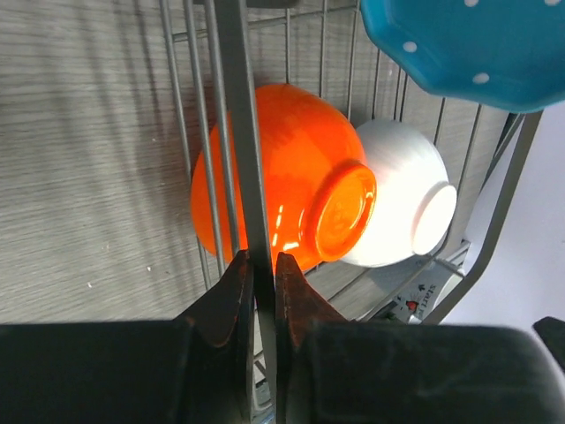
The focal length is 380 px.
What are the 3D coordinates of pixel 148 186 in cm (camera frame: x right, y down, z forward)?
(-7.3, -1.4, 20.4)

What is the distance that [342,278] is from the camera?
16.28 inches

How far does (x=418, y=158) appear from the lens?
256mm

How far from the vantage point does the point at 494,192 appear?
68.1 centimetres

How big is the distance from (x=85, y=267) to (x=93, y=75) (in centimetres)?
9.7

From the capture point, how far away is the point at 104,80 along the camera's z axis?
168 millimetres

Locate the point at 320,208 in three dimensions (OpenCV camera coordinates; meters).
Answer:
(0.018, -0.002, 0.180)

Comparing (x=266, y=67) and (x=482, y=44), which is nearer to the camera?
(x=482, y=44)

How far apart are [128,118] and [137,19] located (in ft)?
0.146

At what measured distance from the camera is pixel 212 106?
0.211 metres

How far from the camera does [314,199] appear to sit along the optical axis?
0.180m

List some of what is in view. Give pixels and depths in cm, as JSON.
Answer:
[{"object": "orange bowl", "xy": [310, 132], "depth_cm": 18.4}, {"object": "dish rack", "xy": [239, 132], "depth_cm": 10.3}]

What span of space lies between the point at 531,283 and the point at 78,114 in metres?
0.755

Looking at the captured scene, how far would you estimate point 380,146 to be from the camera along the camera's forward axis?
0.249 m

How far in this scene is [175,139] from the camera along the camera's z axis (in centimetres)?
20.5

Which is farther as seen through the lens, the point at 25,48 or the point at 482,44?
the point at 482,44

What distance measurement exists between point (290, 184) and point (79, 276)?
0.397 feet

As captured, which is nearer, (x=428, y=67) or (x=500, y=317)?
(x=428, y=67)
